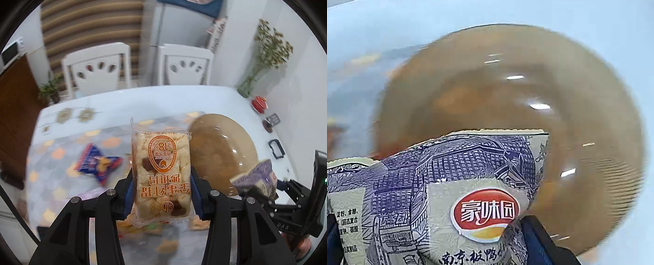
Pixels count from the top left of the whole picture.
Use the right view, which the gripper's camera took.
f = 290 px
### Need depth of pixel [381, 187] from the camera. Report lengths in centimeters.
Roughly 9.5 centimeters.

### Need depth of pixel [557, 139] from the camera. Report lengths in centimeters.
Roughly 32.8 centimeters.

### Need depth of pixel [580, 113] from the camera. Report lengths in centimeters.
Roughly 31.9 centimeters.

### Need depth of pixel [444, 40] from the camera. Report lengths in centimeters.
Roughly 31.2 centimeters.

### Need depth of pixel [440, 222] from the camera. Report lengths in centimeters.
Roughly 8.6 centimeters.

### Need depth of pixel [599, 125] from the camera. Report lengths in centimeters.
Roughly 29.7 centimeters.

